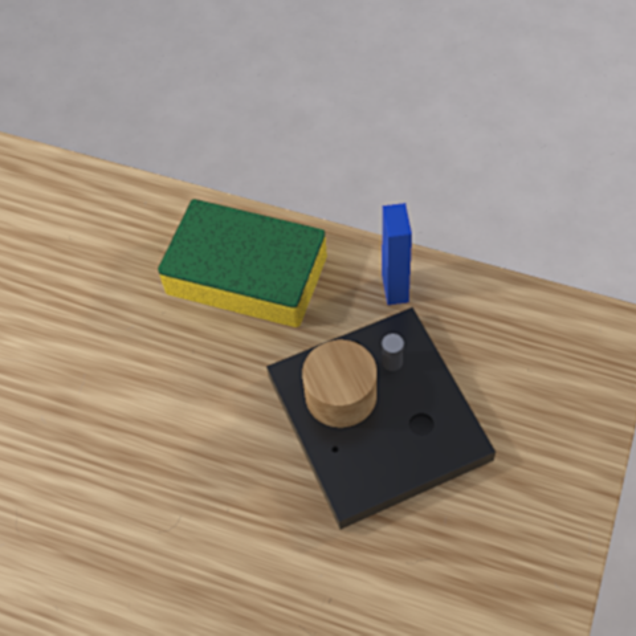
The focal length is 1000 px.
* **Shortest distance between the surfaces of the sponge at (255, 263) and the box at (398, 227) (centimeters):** 4.8 cm
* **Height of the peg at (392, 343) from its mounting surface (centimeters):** 2.9 cm
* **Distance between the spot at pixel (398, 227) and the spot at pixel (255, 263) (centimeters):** 12.5 cm
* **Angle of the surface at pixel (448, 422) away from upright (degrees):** 90°
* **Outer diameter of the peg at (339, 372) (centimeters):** 5.2 cm
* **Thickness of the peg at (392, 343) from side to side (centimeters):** 1.5 cm
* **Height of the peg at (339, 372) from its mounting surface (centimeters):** 3.6 cm
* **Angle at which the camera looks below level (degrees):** 59°
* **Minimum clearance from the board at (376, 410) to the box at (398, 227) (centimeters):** 1.4 cm
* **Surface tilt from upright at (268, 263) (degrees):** 90°
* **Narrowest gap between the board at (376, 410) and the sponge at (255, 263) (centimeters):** 2.9 cm
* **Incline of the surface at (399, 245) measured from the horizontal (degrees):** 90°
